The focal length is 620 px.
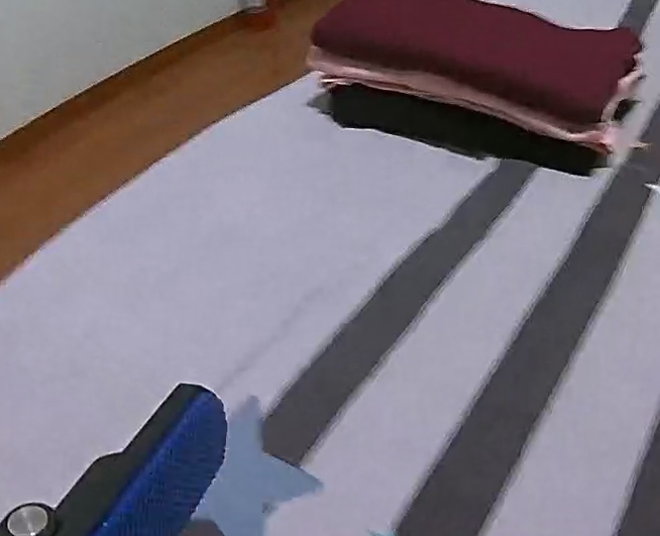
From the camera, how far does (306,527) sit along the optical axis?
29.0 centimetres

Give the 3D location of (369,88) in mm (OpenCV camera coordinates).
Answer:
(35, -174, 590)

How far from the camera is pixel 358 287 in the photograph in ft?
1.401

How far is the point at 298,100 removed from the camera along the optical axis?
0.643 m

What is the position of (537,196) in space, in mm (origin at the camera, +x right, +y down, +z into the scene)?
(164, -57, 474)

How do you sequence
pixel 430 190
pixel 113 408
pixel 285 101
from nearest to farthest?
pixel 113 408 < pixel 430 190 < pixel 285 101

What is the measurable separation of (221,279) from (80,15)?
1.545 m

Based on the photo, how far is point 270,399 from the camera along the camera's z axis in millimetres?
360

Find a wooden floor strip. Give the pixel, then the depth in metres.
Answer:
[102,110], 1.759 metres

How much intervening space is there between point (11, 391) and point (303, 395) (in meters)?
0.206

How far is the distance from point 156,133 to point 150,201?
1147mm

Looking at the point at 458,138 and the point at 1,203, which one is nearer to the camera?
the point at 458,138

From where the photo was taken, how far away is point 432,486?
0.982 ft

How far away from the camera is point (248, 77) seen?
1808 mm

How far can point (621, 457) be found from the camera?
287 mm

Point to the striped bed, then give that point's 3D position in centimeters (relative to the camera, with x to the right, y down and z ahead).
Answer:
(506,352), at (10.3, 5.2, 35.9)

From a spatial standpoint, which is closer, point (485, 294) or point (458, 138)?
point (485, 294)

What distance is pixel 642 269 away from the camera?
0.395 metres

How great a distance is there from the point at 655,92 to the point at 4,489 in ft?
2.266
